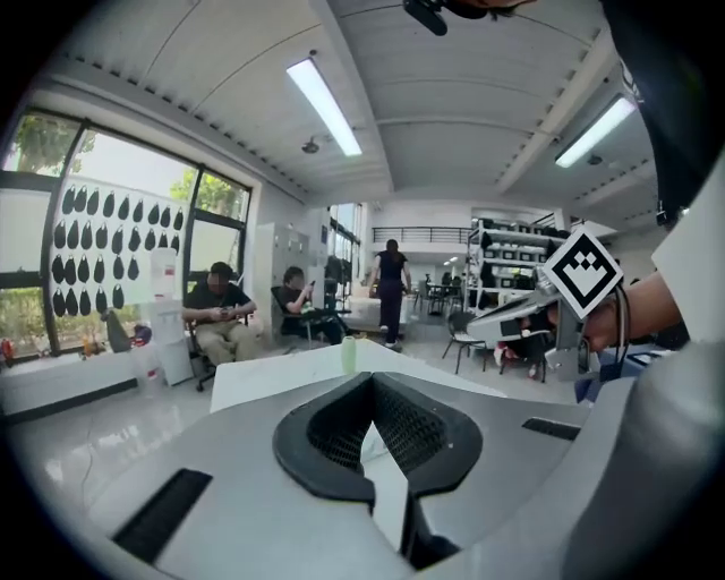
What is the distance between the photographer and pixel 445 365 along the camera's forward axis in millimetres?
2041

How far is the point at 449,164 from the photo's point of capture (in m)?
2.12

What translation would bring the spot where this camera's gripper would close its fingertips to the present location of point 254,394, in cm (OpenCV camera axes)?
(-32.9, 24.8, 27.5)

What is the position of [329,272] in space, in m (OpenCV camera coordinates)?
(-1.032, -0.434, 4.503)

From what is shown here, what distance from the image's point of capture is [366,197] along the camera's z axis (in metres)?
3.03

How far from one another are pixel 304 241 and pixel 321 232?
1414 mm

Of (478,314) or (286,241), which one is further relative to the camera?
(286,241)

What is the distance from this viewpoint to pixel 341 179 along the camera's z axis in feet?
9.23

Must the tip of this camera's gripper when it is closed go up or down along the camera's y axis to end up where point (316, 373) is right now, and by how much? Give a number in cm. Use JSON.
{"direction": "down", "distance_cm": 24.7}

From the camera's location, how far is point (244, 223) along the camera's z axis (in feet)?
7.67

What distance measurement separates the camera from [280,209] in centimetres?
277.2

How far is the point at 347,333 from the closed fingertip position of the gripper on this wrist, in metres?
2.21

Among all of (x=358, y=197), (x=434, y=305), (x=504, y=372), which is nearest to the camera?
(x=504, y=372)

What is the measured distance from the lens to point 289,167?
230.8cm

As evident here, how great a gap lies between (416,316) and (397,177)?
2891 millimetres

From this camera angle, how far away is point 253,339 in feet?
4.74

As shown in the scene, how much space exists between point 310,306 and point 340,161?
2223 millimetres

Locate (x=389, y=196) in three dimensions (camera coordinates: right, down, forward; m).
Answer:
(0.398, -1.700, 2.912)

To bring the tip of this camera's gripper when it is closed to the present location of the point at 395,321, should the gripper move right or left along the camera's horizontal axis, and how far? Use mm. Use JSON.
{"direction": "right", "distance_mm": 417}

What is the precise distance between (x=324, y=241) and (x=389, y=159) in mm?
2724

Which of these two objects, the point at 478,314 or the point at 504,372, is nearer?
the point at 504,372

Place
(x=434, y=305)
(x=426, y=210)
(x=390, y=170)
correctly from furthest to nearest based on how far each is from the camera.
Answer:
(x=426, y=210) > (x=434, y=305) > (x=390, y=170)

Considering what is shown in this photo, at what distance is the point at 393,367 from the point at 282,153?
9.717 ft

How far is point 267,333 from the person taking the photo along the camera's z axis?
2286 millimetres

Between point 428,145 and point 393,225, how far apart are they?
3.51m

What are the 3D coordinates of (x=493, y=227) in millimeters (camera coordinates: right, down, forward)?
(1881, -921, 2137)

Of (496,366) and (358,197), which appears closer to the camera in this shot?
(496,366)
